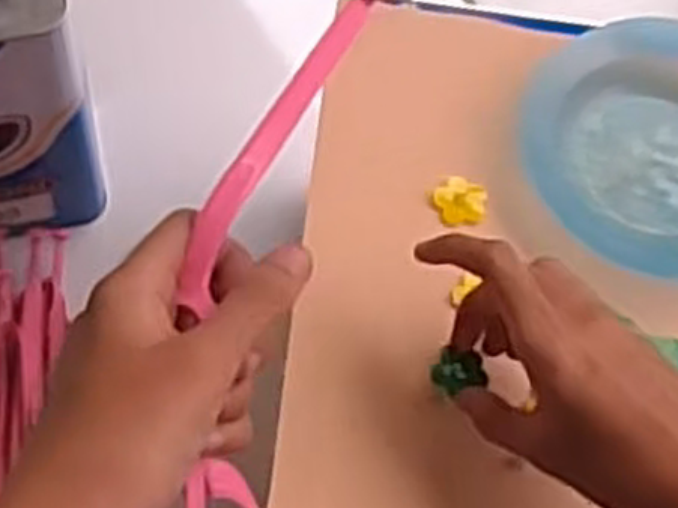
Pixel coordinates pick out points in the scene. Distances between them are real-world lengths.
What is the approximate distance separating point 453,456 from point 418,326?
0.056m

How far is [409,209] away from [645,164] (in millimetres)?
109

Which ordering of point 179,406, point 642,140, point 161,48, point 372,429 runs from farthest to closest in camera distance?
point 161,48 > point 642,140 > point 372,429 > point 179,406

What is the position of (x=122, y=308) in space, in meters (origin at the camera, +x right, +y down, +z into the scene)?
(-0.062, 0.016, 0.332)

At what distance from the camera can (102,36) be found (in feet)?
2.852

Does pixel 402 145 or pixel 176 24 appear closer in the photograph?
pixel 402 145

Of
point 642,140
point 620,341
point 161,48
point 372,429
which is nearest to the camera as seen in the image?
point 620,341

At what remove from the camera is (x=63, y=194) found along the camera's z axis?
2.386ft

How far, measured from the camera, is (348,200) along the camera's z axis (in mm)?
534

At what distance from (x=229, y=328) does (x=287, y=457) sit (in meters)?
0.172

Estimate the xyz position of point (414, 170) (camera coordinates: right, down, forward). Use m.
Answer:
(0.034, -0.039, 0.539)

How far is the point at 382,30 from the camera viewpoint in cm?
54.7

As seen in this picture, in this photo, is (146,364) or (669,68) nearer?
(146,364)

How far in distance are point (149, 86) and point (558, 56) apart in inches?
15.90

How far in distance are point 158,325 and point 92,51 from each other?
580 millimetres

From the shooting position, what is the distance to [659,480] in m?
0.407

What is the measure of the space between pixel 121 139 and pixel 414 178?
37.4cm

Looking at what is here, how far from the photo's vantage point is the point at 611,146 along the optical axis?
0.545m

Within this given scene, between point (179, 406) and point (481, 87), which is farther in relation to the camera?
point (481, 87)

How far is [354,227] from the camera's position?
530 mm

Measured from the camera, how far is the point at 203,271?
1.183 feet

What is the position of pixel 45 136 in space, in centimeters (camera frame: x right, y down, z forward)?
(-16.9, -6.8, 65.7)

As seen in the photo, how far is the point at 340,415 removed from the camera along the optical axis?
0.499 m
